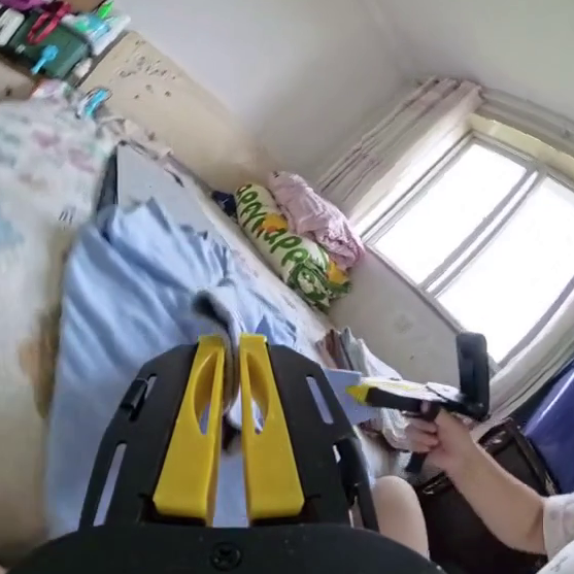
Input: How far away from the viewer does the point at x=312, y=291 sit?
1) 1.34 m 2) 5.96 m 3) 2.83 m 4) 12.56 m
Output: 3)
Input: Looking at this photo, what's the depth of the point at x=449, y=297?
1) 4.14 m 2) 2.03 m 3) 5.91 m 4) 2.90 m
Output: 4)
Input: what's the gap in depth from the point at x=8, y=249 to the point at x=339, y=297
1) 2.78 m 2) 8.81 m 3) 4.95 m
Output: 1)
Input: For the log: distance between the point at x=339, y=297 and the point at x=8, y=249?
1) 1.25 m 2) 2.98 m 3) 1.93 m
Output: 2)
Input: is the point at x=420, y=166 further away than 8 m from cam
1) No 2) Yes
Output: 1)
Input: Please give distance of the point at x=244, y=102 from the point at x=449, y=297.
1) 3.25 m 2) 5.07 m
Output: 1)
